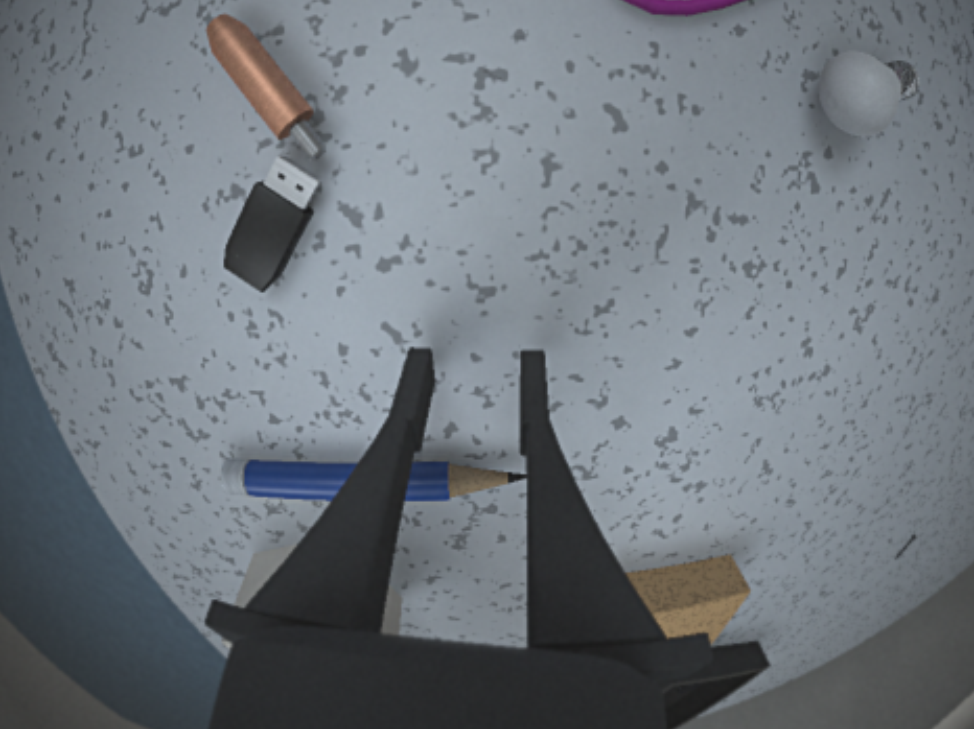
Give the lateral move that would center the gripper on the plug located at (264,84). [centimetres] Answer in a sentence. Measured left/right from the fingertips, the plug located at (264,84) sits 5.2 cm to the left.
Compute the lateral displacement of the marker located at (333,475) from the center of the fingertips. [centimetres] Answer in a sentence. Measured sideways from the fingers, the position of the marker located at (333,475) is 4.9 cm to the left.
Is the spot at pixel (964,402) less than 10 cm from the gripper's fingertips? No.
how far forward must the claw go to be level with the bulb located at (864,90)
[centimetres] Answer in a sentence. Ignoring sideways offset, the bulb located at (864,90) is ahead of the fingertips along the tool axis by 1.4 cm.
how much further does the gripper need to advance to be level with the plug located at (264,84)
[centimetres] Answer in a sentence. The plug located at (264,84) lies ahead of the gripper tips, along the gripper axis, by 0.7 cm.
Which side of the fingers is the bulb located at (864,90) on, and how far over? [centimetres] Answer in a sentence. For the fingers to line up with the bulb located at (864,90), the hand should shift 11.2 cm to the right.
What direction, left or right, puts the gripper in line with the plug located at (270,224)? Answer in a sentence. To grasp the plug located at (270,224), the jaws have to slide left.
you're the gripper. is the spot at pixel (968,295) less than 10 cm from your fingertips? No.
